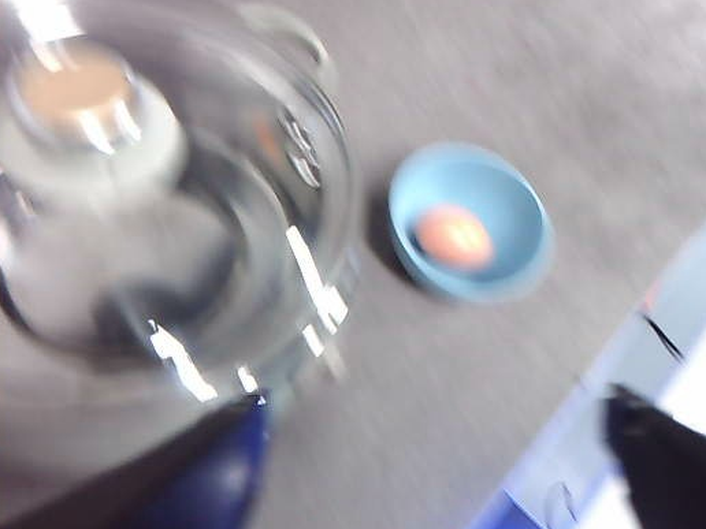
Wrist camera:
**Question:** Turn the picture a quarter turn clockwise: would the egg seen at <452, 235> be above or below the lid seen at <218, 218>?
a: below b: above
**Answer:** a: below

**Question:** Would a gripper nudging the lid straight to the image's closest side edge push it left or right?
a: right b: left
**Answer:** b: left

